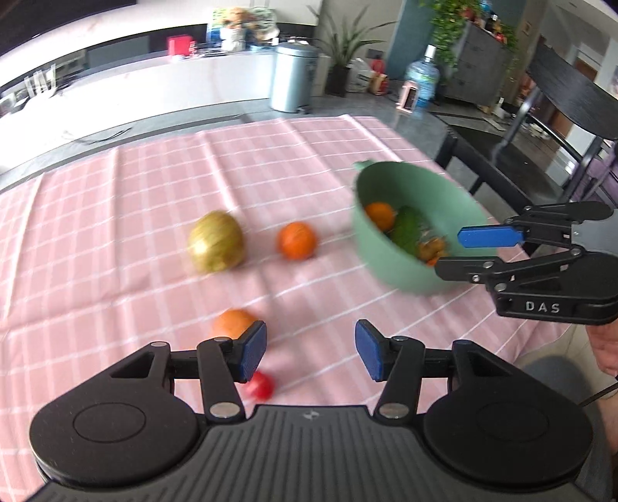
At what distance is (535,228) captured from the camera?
0.565 ft

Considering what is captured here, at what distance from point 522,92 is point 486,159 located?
14.558ft

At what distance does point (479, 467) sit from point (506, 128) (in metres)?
3.917

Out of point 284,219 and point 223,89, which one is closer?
point 284,219

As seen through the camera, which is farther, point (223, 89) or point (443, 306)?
point (223, 89)

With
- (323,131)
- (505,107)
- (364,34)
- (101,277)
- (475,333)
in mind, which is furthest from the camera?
(505,107)

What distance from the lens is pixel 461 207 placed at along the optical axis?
1.217 feet

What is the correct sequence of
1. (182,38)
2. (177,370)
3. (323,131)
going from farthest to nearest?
(182,38) > (323,131) > (177,370)

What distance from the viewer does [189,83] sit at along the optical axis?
1.288 m

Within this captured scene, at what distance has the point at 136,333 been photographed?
247mm

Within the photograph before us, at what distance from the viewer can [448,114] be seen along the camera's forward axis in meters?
2.256

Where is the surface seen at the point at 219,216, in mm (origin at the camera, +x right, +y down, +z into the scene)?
(-92, -43, 281)

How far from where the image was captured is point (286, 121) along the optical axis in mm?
561

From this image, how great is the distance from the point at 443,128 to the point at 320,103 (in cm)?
102.6

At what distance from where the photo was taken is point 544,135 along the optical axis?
3.443 metres

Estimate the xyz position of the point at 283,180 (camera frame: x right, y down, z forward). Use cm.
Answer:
(-4.1, -11.9, 43.3)

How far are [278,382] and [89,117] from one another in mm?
1681

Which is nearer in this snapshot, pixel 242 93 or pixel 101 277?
pixel 101 277

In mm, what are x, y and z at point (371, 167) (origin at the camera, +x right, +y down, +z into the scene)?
(78, -117, 352)

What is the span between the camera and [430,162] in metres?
0.575

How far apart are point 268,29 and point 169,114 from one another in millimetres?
818

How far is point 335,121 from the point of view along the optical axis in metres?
0.612

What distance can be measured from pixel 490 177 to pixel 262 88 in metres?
1.460
